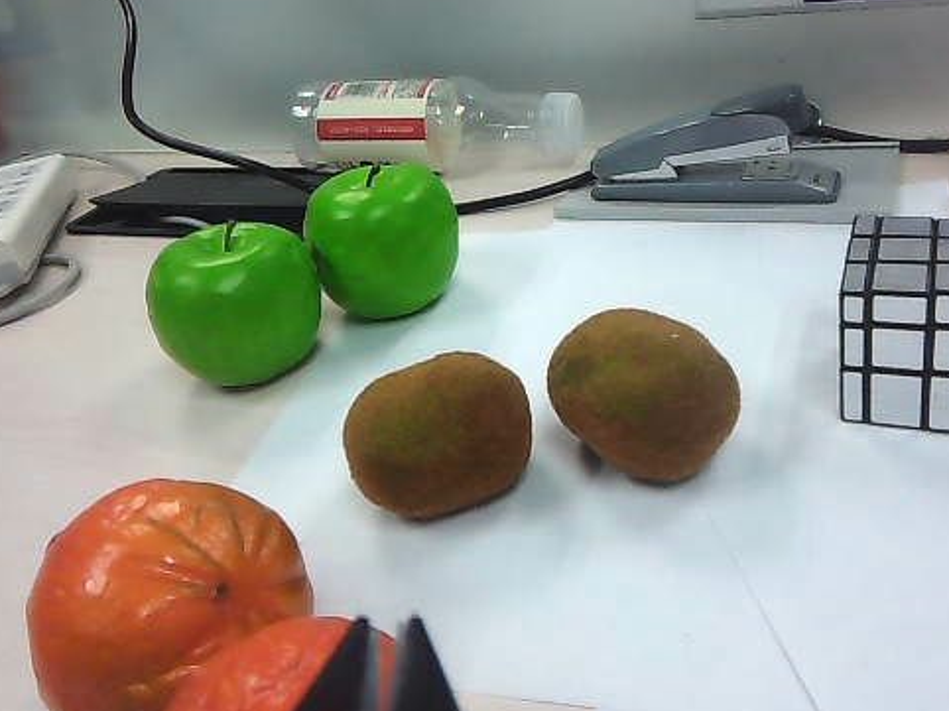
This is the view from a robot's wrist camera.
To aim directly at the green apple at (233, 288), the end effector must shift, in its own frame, down.
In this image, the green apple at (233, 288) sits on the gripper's left.
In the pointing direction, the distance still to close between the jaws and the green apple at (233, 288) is 10.9 in.
